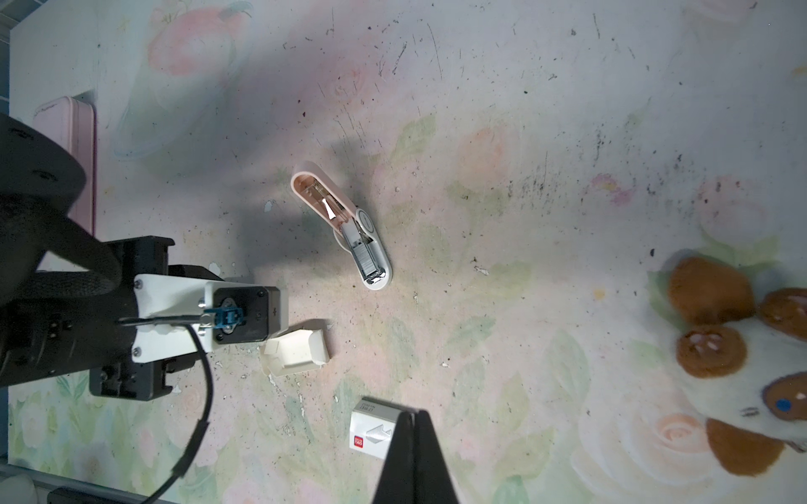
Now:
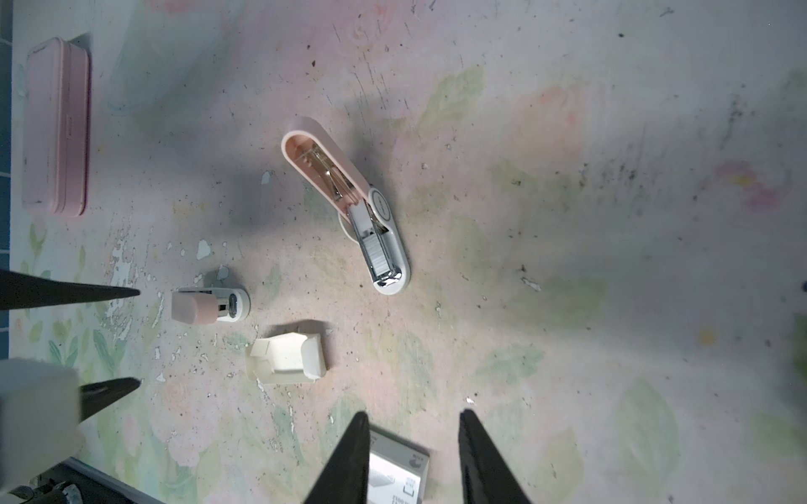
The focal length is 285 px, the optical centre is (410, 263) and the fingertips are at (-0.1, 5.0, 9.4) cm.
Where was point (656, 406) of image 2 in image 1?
[572, 347]
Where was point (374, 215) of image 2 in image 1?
[361, 229]
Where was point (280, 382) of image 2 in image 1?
[290, 373]
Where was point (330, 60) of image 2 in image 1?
[318, 111]
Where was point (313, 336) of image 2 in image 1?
[317, 330]
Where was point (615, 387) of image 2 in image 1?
[545, 338]
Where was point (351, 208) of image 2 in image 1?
[343, 225]
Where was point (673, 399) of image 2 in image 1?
[583, 340]
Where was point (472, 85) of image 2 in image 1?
[428, 128]
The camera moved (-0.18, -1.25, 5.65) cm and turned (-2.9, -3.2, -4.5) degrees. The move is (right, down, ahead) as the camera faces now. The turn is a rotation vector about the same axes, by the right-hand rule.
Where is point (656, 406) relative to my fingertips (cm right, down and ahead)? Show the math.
In image 1: (572, 347)
Lens distortion: small
Corrected for the turn = (572, 347) rotated by (2.9, 3.2, 4.5) degrees = (584, 347)
Shift in x = 584 - 656 = -72 px
Pixels from centre = 584 - 410 = 174 px
Depth = (focal length × move right - pixels from centre × move ahead) / shift = (285 × (-0.18) - 174 × 5.65) / (-72) = (-51.3 - 983.1) / (-72) = -1034.4 / (-72) = 14.4 cm
Right of the camera ≈ 12.5 cm
Down from the camera ≈ 6.7 cm
From the fingertips = (right, down, depth) - fingertips = (12.5, 6.7, 14.4) - (-0.1, 5.0, 9.4) = (12.6, 1.7, 5.0) cm
Between the fingers? no
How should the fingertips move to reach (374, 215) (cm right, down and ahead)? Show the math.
In image 1: (361, 229)
Lens distortion: small
Corrected for the turn = (361, 229) rotated by (2.9, 3.2, 4.5) degrees = (380, 211)
Shift in x = 380 - 374 = 6 px, too small to triangulate
Estimated depth ≈ 18.8 cm
Right of the camera ≈ -2.4 cm
Down from the camera ≈ -3.0 cm
From the fingertips = (right, down, depth) - fingertips = (-2.4, -3.0, 18.8) - (-0.1, 5.0, 9.4) = (-2.3, -8.0, 9.4) cm
Between the fingers? no
